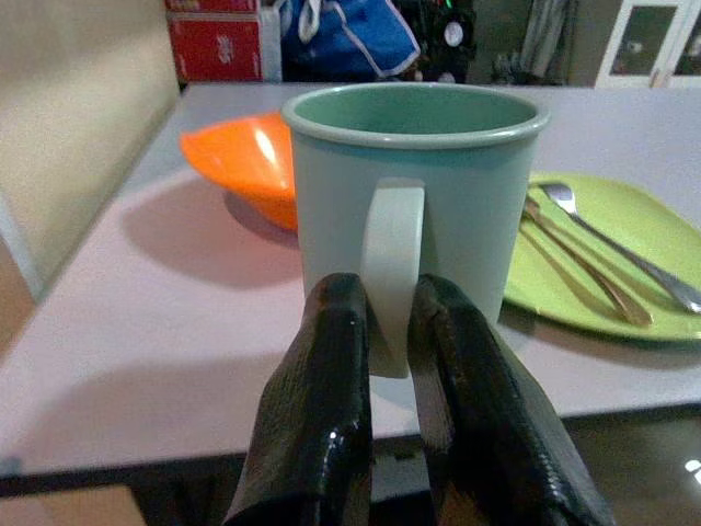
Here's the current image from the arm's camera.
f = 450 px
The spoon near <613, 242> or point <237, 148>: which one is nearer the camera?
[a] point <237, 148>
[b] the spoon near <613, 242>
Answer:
b
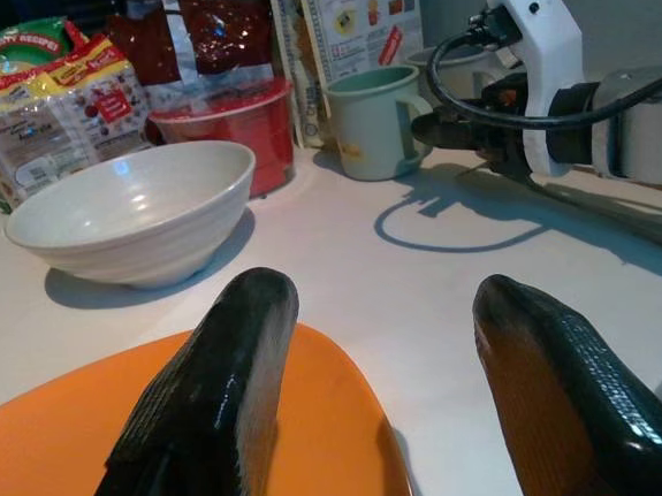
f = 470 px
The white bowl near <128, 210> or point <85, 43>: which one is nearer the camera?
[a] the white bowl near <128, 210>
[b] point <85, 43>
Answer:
a
